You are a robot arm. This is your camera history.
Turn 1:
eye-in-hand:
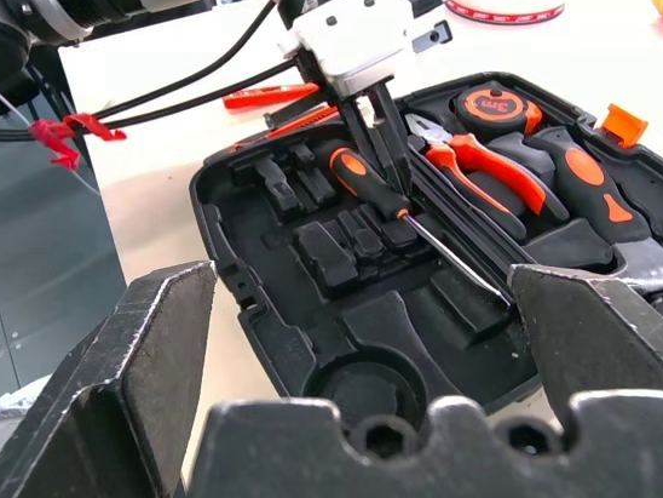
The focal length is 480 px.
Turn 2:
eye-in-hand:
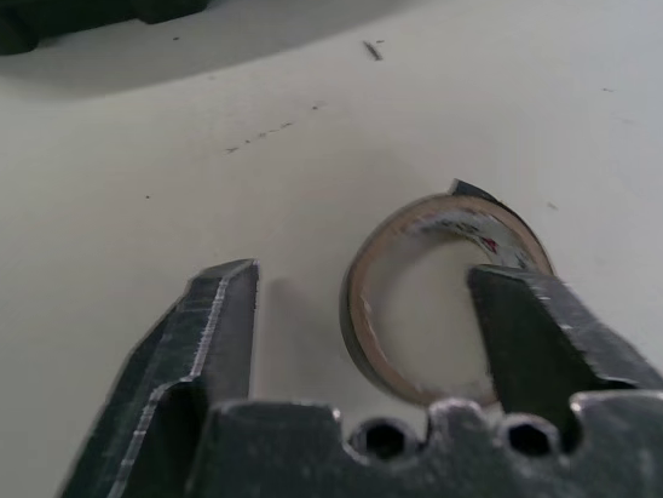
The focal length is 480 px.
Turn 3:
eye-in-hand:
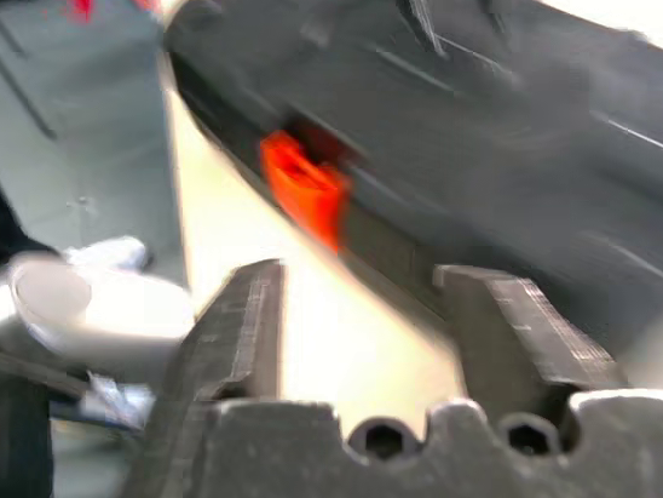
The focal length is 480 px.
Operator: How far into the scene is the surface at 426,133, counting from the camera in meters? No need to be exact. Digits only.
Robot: 0.16
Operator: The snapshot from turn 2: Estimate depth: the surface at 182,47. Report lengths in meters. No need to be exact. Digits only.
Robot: 0.15
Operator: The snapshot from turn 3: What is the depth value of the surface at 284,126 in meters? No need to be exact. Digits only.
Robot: 0.18
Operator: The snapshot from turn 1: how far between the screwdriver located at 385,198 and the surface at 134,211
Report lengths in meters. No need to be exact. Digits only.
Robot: 0.18
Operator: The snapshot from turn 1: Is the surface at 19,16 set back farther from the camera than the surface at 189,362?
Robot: yes
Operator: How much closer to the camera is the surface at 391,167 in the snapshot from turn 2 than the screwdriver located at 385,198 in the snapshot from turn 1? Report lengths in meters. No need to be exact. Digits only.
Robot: 0.12
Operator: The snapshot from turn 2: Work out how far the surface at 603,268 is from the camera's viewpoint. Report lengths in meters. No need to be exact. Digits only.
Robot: 0.13
